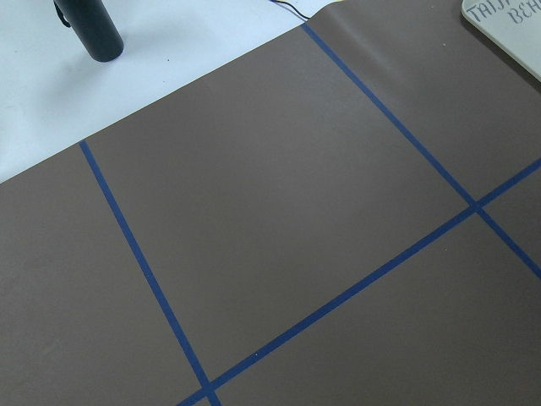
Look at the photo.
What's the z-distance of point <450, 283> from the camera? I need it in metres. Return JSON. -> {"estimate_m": 0.475}
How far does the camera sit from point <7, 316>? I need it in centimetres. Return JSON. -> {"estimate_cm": 48.9}
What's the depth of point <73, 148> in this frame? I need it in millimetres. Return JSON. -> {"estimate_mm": 579}
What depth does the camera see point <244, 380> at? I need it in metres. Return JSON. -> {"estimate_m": 0.447}
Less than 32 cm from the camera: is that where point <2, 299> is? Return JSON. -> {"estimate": false}
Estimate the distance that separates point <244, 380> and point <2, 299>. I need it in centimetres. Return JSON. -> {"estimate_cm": 32.6}
